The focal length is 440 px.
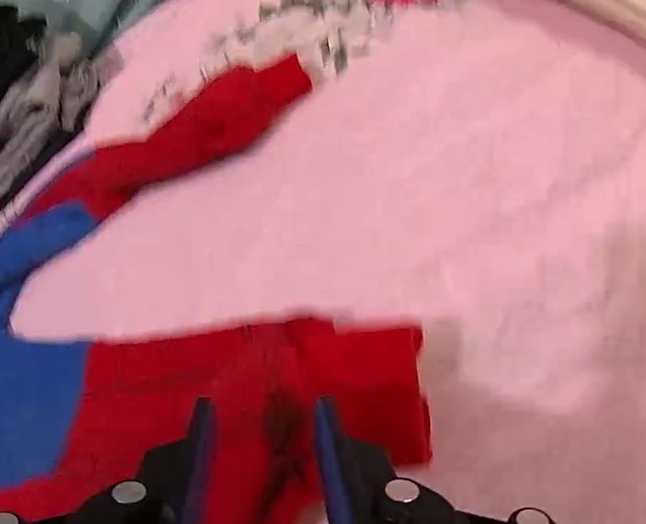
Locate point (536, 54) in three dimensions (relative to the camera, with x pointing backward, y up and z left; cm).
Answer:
(-24.9, 14.2, -14.8)

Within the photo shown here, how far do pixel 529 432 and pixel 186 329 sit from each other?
188 millimetres

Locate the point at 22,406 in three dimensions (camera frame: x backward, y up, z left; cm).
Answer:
(-26.2, -10.8, 22.7)

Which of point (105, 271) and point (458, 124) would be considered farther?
point (105, 271)

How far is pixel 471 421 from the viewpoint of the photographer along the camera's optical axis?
0.488 ft

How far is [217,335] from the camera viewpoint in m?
0.217

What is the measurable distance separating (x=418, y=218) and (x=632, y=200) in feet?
0.360

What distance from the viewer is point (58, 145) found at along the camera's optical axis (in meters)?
0.475

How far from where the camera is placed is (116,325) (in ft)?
0.913

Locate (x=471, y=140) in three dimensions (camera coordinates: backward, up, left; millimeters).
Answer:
(-229, 69, -84)

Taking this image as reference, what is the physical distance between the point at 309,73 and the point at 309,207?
0.148 m

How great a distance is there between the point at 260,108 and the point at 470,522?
29.4 cm

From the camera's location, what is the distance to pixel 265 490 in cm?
14.7

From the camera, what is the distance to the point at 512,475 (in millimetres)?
130

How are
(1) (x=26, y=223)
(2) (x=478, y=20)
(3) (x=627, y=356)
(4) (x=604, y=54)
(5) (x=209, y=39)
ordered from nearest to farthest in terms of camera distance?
1. (3) (x=627, y=356)
2. (4) (x=604, y=54)
3. (2) (x=478, y=20)
4. (1) (x=26, y=223)
5. (5) (x=209, y=39)

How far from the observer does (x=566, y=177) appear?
190mm

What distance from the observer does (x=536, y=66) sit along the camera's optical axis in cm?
24.2

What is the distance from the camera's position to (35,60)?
1.333 ft

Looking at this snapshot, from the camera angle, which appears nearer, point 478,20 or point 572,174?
point 572,174

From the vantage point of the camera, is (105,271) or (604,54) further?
(105,271)

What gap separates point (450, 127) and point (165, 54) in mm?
397

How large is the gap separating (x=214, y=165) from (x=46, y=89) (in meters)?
0.298

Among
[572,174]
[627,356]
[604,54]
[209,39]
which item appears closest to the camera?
[627,356]
